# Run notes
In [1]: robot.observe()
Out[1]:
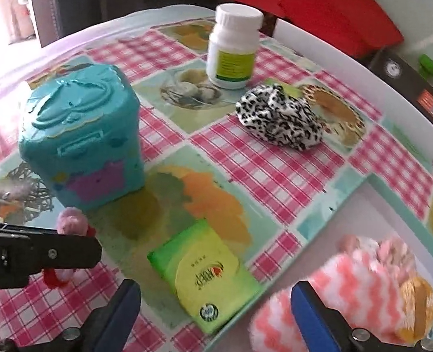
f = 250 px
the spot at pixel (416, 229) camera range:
188 millimetres
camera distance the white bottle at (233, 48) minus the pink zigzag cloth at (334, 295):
146 millimetres
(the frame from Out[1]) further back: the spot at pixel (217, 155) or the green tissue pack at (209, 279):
The spot at pixel (217, 155)
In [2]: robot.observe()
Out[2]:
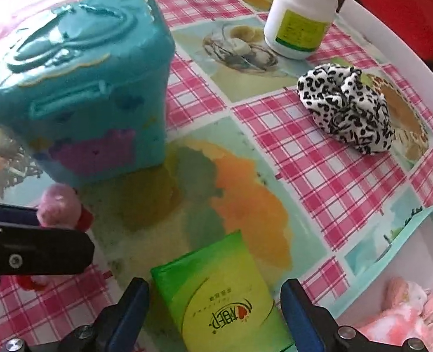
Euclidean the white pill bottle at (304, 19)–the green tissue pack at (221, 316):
229 millimetres
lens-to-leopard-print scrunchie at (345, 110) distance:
165 millimetres
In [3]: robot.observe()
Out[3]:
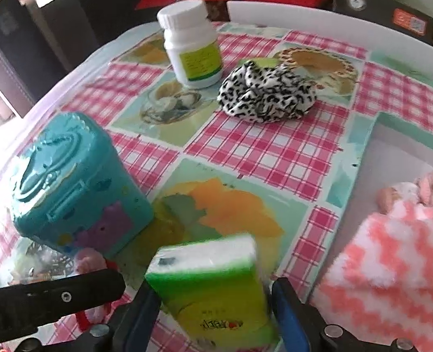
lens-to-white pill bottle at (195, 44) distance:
239 millimetres
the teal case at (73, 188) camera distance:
117 millimetres
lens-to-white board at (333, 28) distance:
346 millimetres
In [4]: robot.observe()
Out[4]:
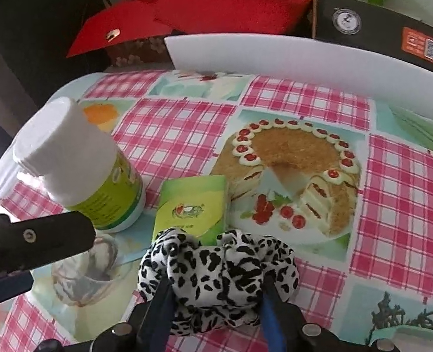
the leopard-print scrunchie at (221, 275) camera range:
108 millimetres
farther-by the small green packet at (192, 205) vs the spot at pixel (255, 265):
45 millimetres
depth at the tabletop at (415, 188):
151 millimetres
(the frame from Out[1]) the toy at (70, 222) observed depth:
132 millimetres
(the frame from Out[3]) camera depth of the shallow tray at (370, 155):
184 millimetres
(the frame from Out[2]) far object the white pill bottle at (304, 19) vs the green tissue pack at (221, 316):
The white pill bottle
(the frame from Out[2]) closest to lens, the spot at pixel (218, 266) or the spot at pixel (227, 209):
The spot at pixel (218, 266)
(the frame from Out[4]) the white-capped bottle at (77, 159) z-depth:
128 millimetres
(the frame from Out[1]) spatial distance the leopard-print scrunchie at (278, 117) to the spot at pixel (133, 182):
143 millimetres
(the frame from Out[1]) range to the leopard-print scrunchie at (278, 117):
232 millimetres
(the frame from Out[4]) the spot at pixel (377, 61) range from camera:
217 millimetres
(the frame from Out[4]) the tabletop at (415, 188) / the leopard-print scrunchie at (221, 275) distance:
162 millimetres
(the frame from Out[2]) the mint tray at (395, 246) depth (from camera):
124 millimetres
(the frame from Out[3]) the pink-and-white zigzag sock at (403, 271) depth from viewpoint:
81 millimetres
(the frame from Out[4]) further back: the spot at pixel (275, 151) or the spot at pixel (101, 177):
The spot at pixel (275, 151)
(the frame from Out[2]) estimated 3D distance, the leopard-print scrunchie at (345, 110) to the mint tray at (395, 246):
100 millimetres
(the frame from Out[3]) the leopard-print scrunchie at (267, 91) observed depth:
208 millimetres
